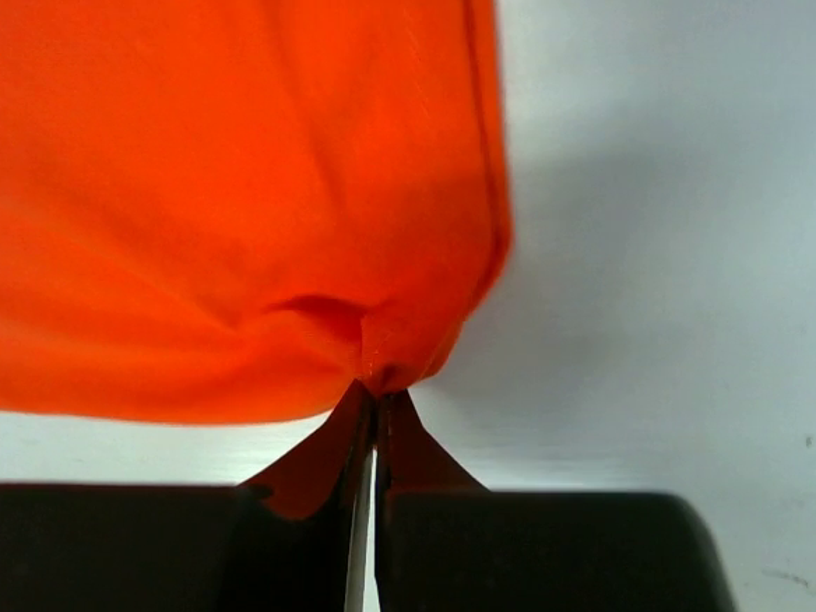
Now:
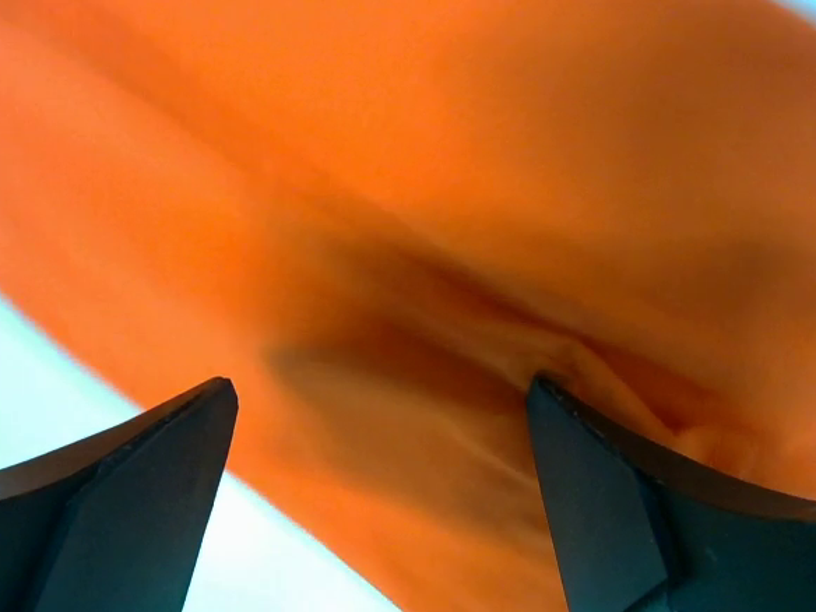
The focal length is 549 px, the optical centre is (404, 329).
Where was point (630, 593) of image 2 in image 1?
on the gripper
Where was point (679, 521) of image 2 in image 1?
on the gripper
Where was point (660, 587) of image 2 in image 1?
on the gripper
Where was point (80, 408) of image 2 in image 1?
out of view
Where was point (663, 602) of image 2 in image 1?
on the gripper
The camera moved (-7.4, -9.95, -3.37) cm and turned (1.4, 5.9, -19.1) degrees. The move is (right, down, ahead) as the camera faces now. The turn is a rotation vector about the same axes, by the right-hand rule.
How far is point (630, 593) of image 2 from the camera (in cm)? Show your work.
Same point in image 1: it moves with the camera, so can't triangulate
Depth ≈ 8.4 cm
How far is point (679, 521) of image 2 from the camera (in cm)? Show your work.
Same point in image 1: it moves with the camera, so can't triangulate
Depth ≈ 6.9 cm
